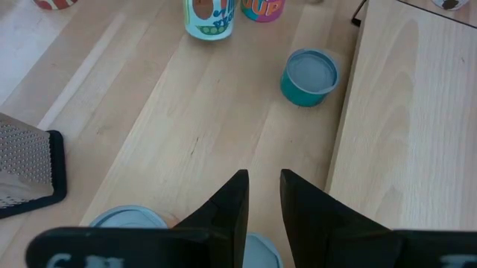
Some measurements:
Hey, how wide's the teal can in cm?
Somewhere near 7.3 centimeters.
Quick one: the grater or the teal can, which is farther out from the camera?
The more distant is the teal can.
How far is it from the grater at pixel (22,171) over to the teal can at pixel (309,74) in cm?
They're about 29.8 centimeters apart.
